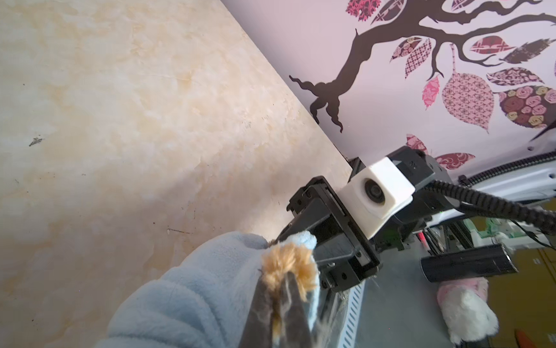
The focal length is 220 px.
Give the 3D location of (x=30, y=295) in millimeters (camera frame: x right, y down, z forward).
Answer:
(-232, 106, 199)

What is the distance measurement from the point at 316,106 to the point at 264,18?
12.18 inches

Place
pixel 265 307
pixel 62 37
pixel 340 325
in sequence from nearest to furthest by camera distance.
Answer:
pixel 265 307 → pixel 62 37 → pixel 340 325

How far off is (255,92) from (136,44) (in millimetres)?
267

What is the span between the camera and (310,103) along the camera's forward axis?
74.3 centimetres

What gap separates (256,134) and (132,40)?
286 millimetres

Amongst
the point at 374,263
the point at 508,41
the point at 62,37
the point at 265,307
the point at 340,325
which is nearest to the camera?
the point at 265,307

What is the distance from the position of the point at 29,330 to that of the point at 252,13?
798 mm

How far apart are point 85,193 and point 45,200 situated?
0.110 feet

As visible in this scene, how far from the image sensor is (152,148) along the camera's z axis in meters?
0.33

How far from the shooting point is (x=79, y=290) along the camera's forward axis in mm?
220

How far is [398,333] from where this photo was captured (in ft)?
1.63

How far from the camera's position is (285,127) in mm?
568

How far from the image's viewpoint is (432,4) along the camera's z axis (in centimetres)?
49.2

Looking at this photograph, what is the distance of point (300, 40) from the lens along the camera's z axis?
657mm

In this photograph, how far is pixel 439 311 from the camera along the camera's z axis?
0.65m

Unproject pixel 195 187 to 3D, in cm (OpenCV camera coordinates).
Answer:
(-13.3, 1.9, 34.5)

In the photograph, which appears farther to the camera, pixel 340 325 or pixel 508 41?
pixel 508 41

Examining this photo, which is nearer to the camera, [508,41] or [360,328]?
[360,328]

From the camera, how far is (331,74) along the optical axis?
664 millimetres

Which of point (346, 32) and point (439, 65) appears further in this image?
point (346, 32)

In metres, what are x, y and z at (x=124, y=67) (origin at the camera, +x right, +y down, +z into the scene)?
(-0.260, -0.168, 0.351)

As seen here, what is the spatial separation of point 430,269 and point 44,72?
0.97m
